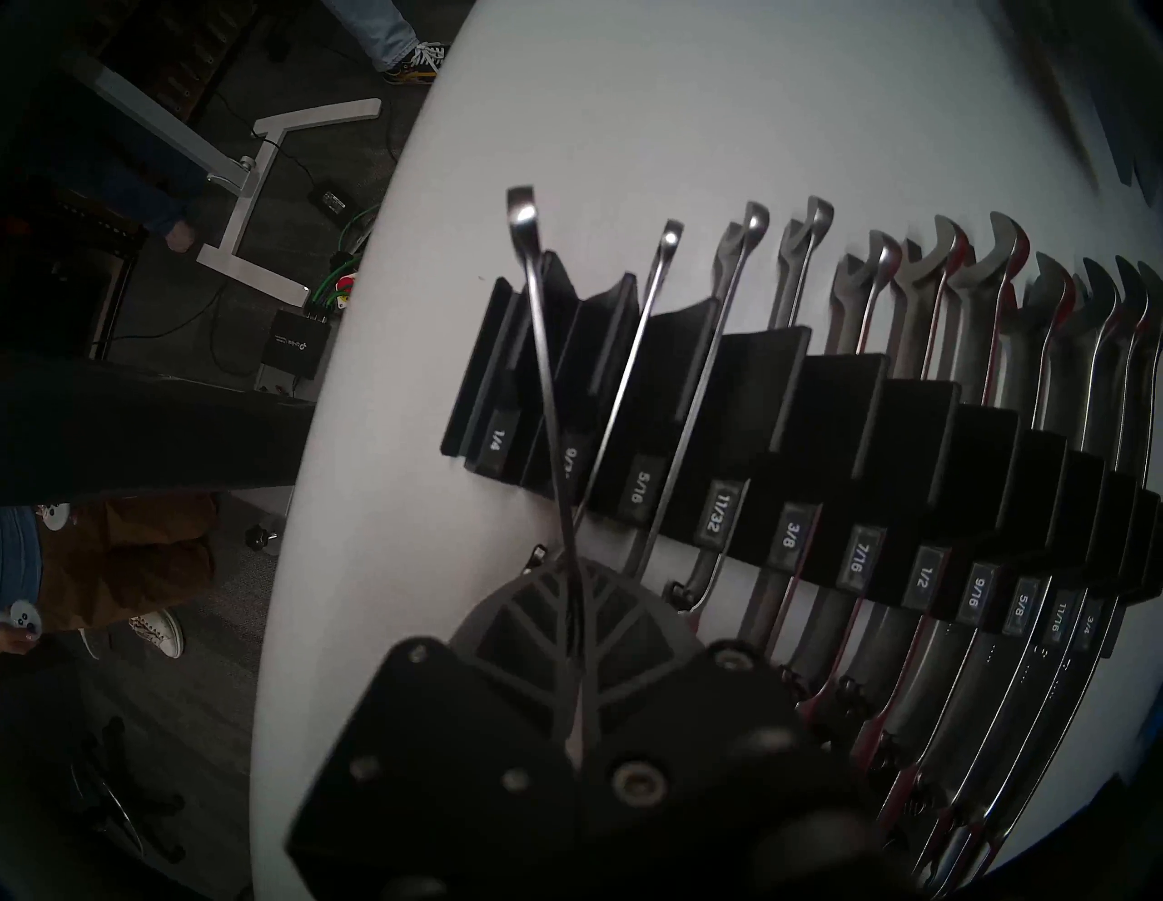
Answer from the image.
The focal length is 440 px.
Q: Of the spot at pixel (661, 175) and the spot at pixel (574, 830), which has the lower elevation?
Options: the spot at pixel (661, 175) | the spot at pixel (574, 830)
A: the spot at pixel (661, 175)
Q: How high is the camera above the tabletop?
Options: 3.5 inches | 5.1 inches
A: 5.1 inches
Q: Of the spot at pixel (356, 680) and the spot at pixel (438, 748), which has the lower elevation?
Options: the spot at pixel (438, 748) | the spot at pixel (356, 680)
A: the spot at pixel (356, 680)
